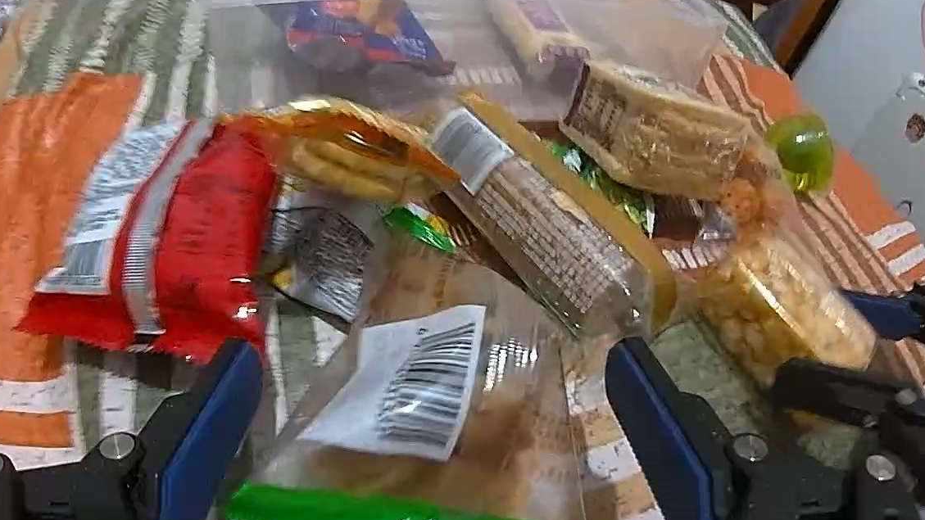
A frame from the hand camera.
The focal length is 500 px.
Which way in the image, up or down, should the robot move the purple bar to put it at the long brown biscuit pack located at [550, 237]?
Down.
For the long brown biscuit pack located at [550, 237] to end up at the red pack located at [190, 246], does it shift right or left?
Left.
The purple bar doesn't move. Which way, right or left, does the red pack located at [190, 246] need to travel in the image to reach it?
Right.
